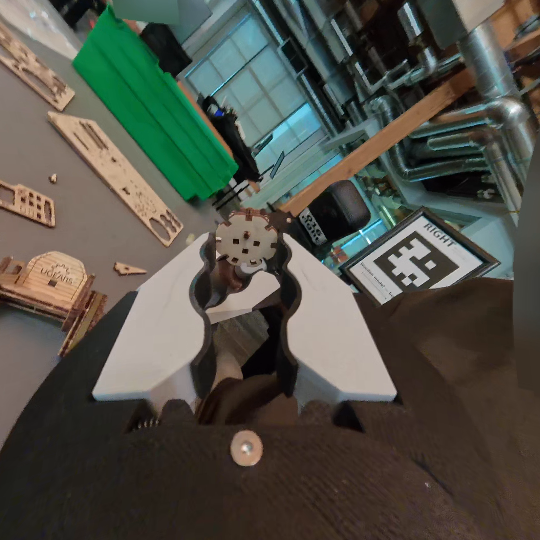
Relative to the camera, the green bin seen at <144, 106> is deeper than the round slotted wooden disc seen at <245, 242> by twenty-six centimetres.
